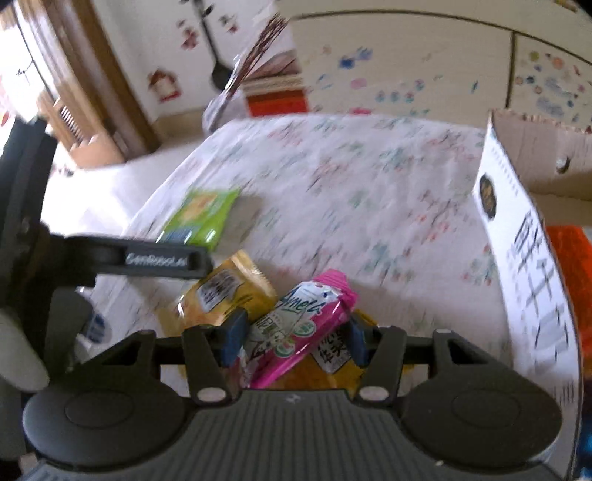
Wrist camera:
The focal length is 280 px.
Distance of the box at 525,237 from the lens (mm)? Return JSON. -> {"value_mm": 113}
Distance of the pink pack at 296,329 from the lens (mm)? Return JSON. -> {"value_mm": 115}
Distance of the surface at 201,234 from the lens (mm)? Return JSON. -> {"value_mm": 230}
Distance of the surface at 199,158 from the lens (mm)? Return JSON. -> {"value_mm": 340}
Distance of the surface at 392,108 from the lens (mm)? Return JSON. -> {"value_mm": 288}
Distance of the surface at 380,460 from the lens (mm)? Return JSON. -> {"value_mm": 36}
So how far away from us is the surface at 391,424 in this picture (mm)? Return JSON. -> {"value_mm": 45}
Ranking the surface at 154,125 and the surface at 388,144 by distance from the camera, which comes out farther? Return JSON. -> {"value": "surface at 154,125"}
